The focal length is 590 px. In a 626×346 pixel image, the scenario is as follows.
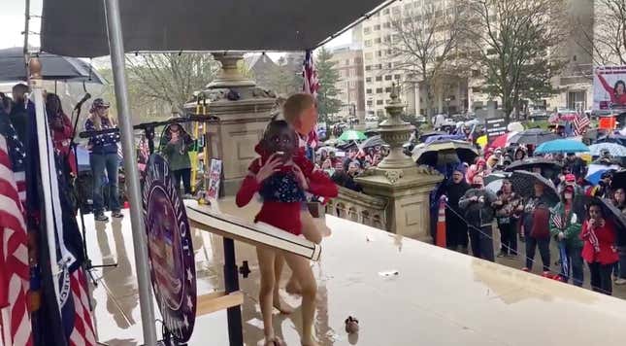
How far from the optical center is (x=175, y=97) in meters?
31.0

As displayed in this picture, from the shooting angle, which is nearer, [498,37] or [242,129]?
[242,129]

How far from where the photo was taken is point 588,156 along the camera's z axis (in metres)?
16.8

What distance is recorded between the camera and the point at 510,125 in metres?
30.5

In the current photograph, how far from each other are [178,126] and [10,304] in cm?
699

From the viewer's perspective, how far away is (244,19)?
268 inches

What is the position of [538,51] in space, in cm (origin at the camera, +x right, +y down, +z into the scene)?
(1691, -908, 4409)

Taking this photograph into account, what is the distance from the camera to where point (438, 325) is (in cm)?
465

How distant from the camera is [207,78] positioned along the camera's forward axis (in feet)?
95.1

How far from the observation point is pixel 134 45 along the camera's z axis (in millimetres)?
7098

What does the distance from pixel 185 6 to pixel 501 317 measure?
13.7 feet

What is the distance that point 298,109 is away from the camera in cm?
376

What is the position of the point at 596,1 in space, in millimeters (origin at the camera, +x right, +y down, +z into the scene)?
(23079, -13950, 47812)

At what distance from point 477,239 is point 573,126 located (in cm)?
2068

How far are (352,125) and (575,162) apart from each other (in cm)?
4043

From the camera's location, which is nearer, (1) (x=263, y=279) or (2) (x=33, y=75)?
(2) (x=33, y=75)

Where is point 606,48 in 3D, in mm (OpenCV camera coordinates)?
(23917, -10176, 47906)

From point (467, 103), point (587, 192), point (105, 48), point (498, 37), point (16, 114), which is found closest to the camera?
point (16, 114)

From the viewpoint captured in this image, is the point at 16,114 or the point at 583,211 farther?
the point at 583,211

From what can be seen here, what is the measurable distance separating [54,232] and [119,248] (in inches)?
204

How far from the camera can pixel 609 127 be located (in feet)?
75.8

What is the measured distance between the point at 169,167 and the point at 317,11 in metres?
4.33

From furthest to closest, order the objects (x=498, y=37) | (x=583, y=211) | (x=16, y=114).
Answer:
(x=498, y=37)
(x=583, y=211)
(x=16, y=114)
